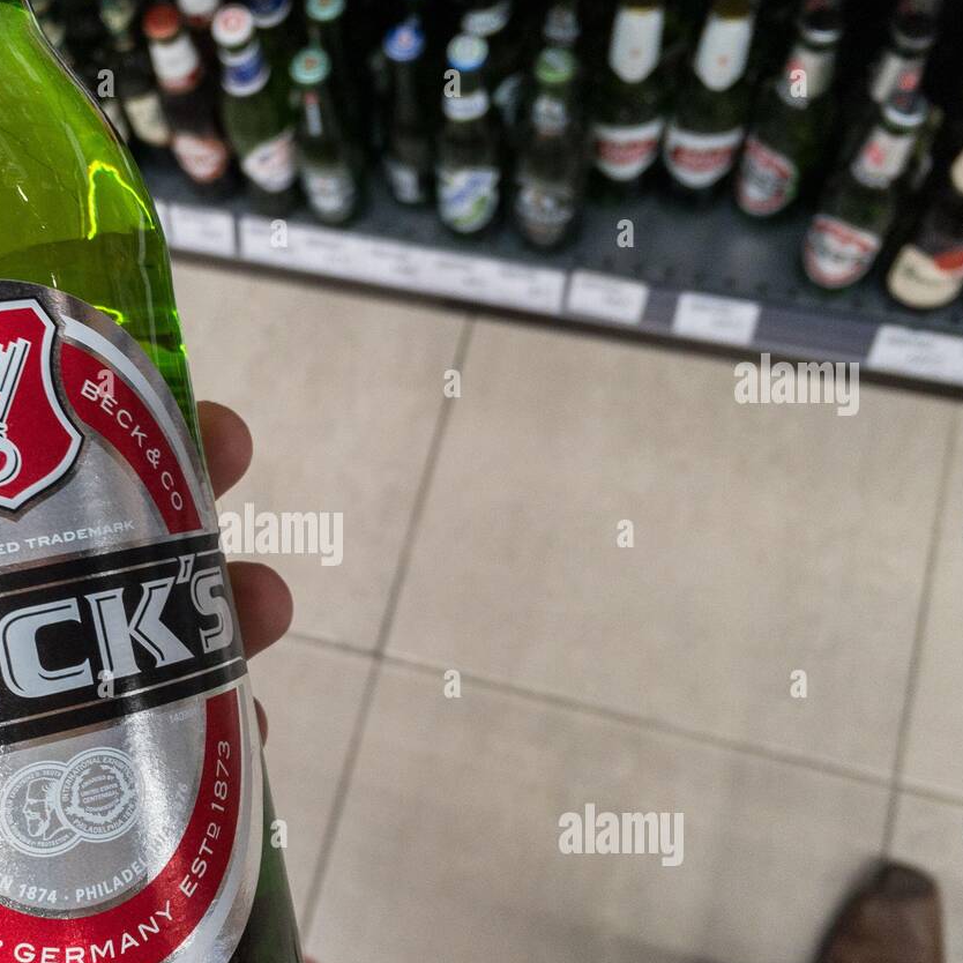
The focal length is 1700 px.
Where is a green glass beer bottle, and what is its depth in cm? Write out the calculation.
Position in the image: (255, 114)
Opposite edges: (229, 5), (280, 217)
Size in pixels = √((280 - 229)² + (217 - 5)²) = 218 px
Actual size ≈ 17.4 cm
Depth = focal length · actual size / size in pixels = 1700 · 17.4 / 218 = 135.7 cm
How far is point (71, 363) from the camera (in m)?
0.850
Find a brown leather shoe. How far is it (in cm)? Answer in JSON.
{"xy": [887, 958], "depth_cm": 130.9}
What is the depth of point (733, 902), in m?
1.380
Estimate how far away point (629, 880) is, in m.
1.386
